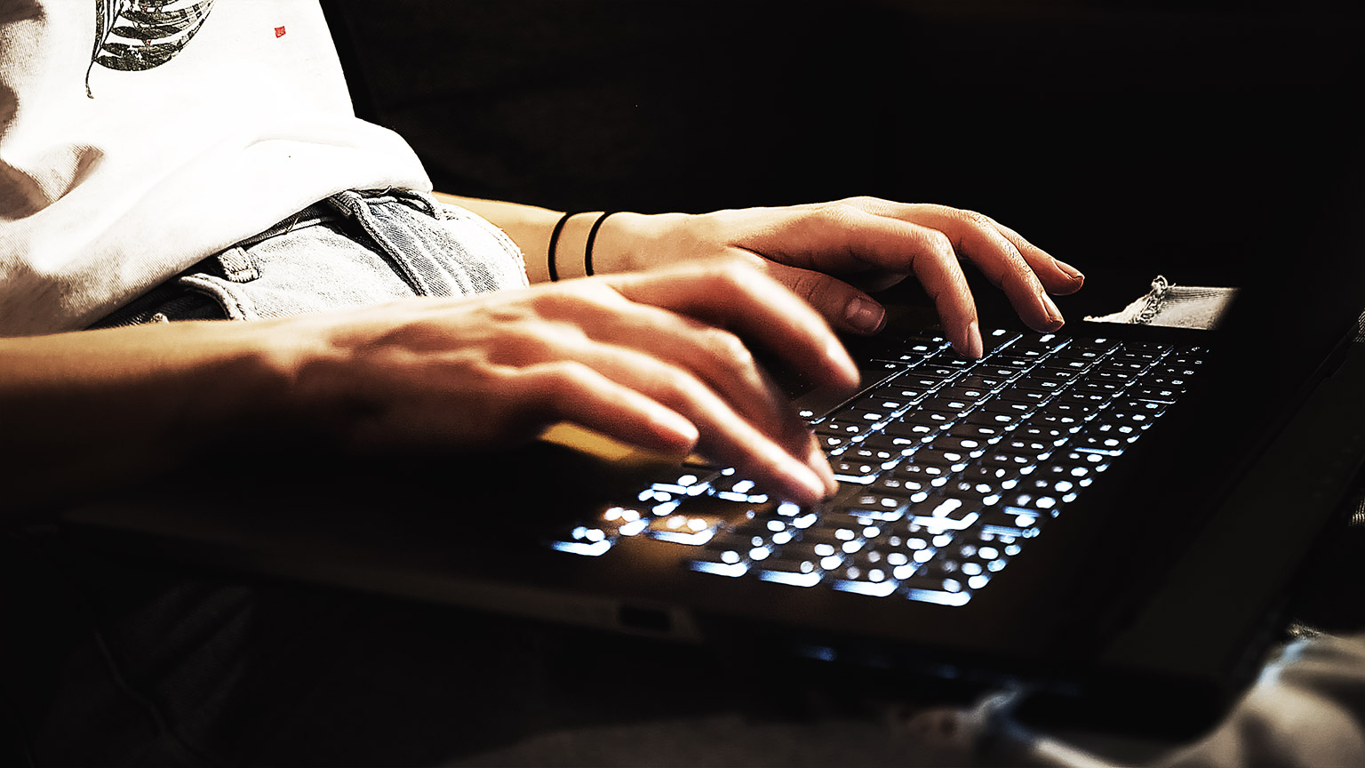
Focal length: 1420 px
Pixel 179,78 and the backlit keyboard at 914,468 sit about 445 millimeters from each other.
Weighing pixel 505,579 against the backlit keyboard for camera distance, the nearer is pixel 505,579.
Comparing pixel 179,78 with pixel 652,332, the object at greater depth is pixel 179,78.
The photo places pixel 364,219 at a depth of 715 millimeters.
